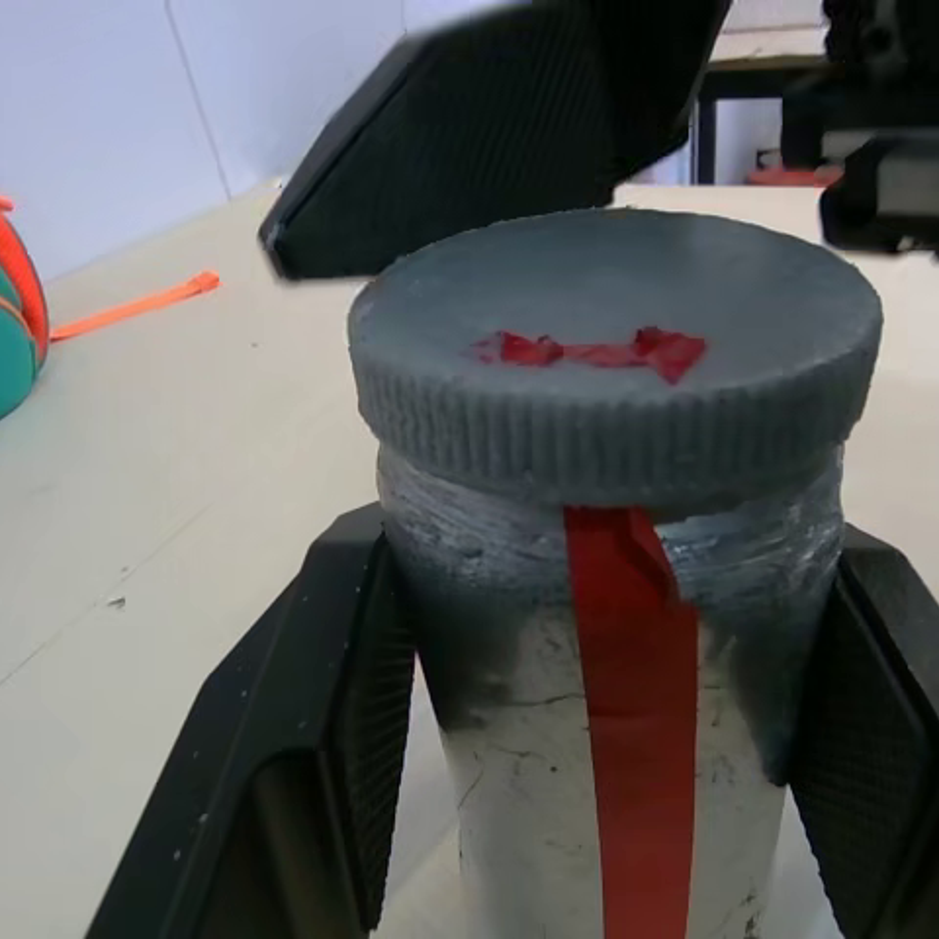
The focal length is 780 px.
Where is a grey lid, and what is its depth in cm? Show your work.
Position in the image: (787, 317)
Edges: (353, 357), (875, 357)
Size in pixels = 875 - 353 = 522 px
True size ≈ 4.3 cm
Depth = focal length × true size / size in pixels = 780 × 4.3 / 522 = 6.4 cm
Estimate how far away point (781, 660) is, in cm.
7.0
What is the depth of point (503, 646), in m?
0.068
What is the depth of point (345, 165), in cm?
7.9
